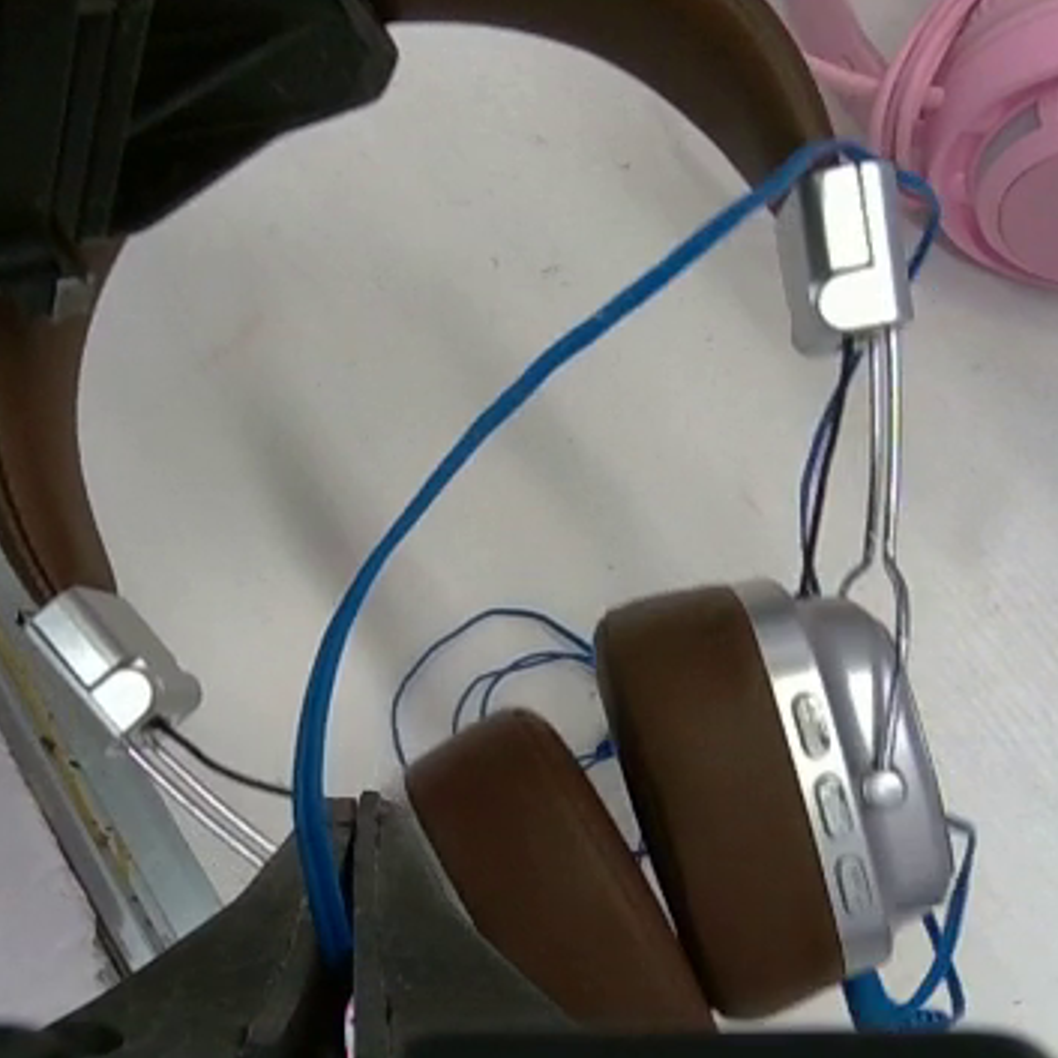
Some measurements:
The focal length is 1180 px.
With the gripper camera view in mind, would the ear cup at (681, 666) be narrower than 1.8 inches?
A. No
B. Yes
B.
quick one: in the image, would the brown headband go down or up to get to the ear cup?
A. up
B. down
B.
